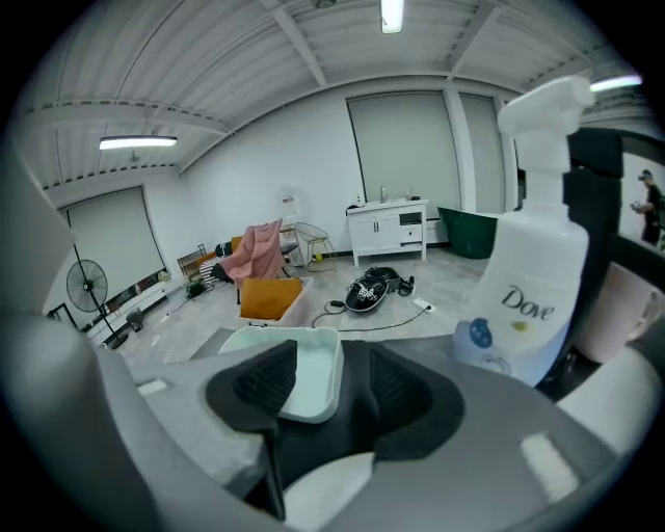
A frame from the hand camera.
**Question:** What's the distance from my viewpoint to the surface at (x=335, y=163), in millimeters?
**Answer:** around 2140 millimeters

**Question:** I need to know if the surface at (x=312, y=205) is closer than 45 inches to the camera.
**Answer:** nope

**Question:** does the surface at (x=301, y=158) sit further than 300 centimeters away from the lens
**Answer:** nope

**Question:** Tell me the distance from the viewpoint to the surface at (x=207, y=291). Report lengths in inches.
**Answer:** around 95.1 inches

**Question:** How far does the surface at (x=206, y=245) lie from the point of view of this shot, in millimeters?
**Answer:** around 3221 millimeters

